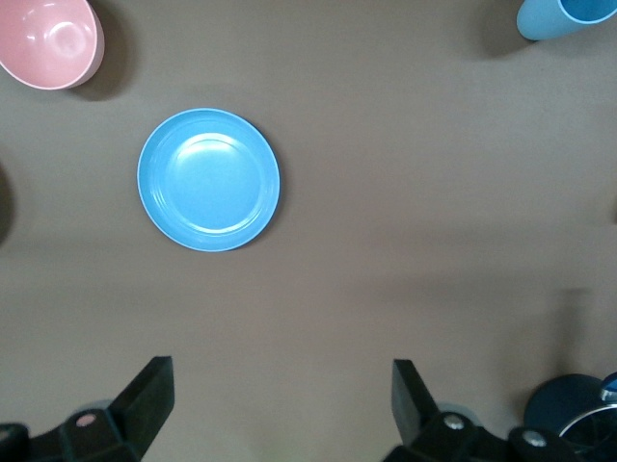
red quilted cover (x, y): not in view
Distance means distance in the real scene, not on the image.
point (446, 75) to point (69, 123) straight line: 53 cm
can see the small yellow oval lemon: false
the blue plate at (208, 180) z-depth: 54 cm
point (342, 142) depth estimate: 53 cm
